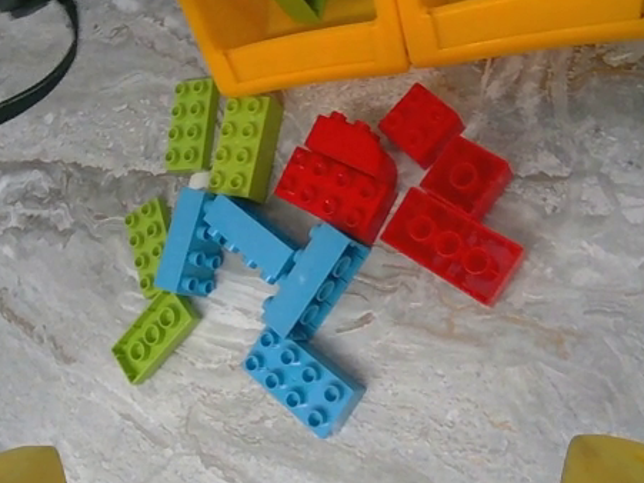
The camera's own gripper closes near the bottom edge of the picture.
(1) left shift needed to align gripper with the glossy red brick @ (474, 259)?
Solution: No
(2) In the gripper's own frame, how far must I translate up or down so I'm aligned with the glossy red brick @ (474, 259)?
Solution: 4 centimeters down
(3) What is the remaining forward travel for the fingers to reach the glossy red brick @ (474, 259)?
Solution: Around 17 centimeters
